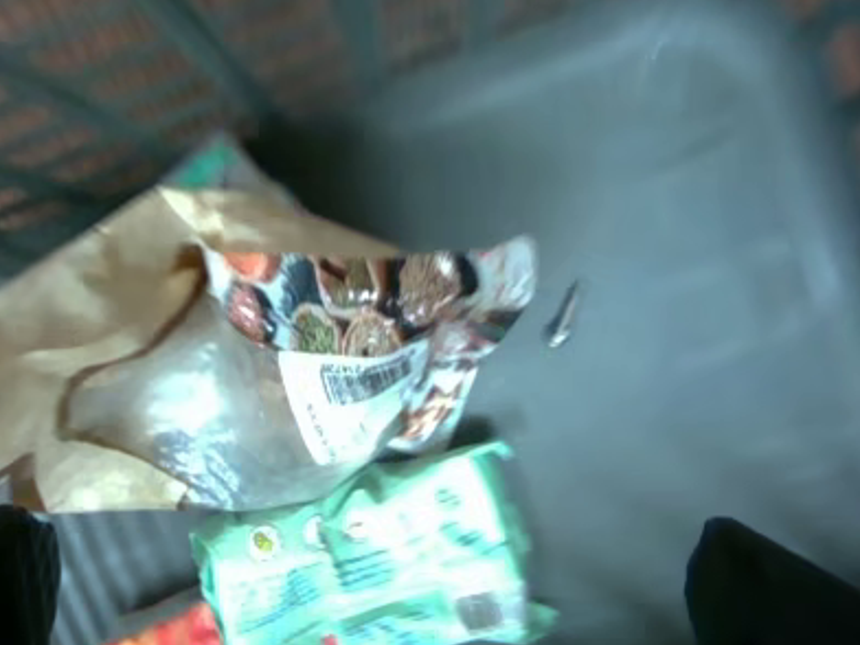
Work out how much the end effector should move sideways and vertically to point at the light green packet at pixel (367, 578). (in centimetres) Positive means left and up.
(-0.1, -12.4)
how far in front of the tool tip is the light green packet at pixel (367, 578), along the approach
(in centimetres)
10.8
